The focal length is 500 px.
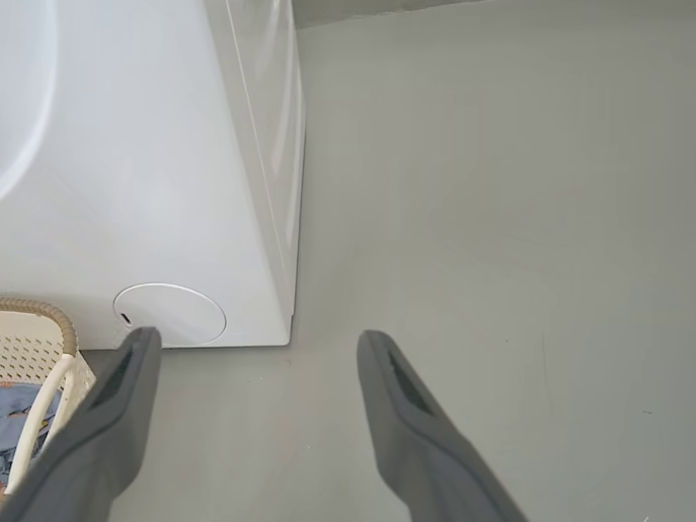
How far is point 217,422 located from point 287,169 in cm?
24.0

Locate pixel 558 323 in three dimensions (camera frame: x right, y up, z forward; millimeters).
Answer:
(175, -53, 468)

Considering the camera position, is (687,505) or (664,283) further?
(664,283)

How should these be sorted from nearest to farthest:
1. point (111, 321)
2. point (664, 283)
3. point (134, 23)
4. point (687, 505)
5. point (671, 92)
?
point (134, 23) < point (687, 505) < point (111, 321) < point (664, 283) < point (671, 92)

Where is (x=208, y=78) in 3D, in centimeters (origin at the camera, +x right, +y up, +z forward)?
(-7.1, 9.5, 24.9)

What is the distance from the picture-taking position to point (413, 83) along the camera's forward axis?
0.724m

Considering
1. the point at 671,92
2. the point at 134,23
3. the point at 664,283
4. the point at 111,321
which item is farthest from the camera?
the point at 671,92

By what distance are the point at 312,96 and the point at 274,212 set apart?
0.403 m

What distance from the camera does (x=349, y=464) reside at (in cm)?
40.3

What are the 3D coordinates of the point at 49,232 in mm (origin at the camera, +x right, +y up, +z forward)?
(-217, 21, 332)

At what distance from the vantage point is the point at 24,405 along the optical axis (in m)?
0.449

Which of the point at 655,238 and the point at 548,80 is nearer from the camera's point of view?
the point at 655,238

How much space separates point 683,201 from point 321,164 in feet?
1.202

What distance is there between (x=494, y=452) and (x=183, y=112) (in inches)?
12.98

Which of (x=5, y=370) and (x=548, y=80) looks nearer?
(x=5, y=370)

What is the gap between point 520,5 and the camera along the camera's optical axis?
81.6 centimetres

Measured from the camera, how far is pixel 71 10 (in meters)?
0.217

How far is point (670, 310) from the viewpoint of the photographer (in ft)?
1.533

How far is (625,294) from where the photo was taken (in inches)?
18.94

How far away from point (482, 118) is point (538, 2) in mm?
292

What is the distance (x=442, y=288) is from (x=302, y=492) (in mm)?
226

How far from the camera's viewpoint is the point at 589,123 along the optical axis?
24.79 inches

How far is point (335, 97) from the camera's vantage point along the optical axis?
28.65 inches
